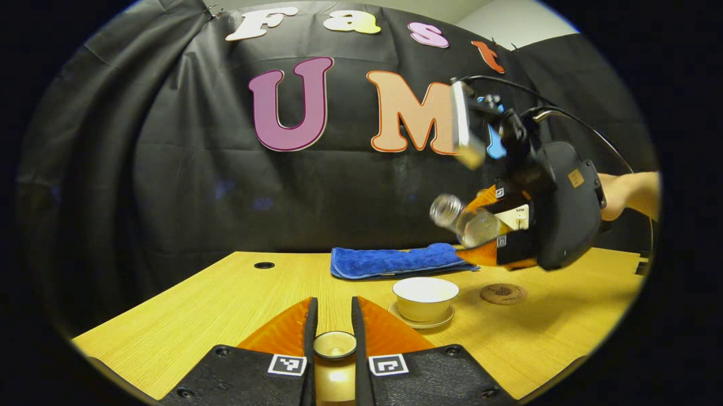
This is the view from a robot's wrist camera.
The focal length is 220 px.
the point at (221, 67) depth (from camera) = 515 mm
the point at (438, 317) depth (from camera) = 229 mm
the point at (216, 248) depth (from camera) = 557 mm
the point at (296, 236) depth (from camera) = 615 mm
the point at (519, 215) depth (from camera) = 471 mm
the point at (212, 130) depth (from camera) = 535 mm
